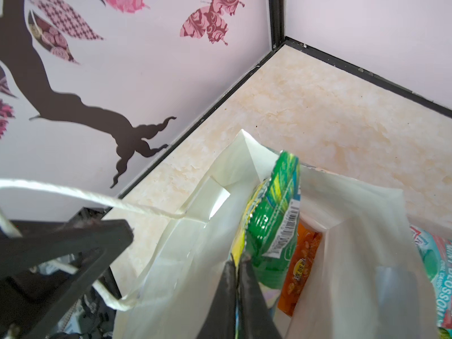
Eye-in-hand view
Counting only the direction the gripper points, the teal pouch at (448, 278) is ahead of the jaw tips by 95 millimeters.
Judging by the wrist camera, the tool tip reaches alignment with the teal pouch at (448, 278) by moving down.
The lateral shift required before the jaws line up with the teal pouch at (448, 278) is 285 millimeters to the right.
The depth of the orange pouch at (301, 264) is 314 millimeters.
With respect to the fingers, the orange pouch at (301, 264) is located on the right.
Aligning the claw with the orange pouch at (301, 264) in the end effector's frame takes 110 millimeters to the right and 198 millimeters down.
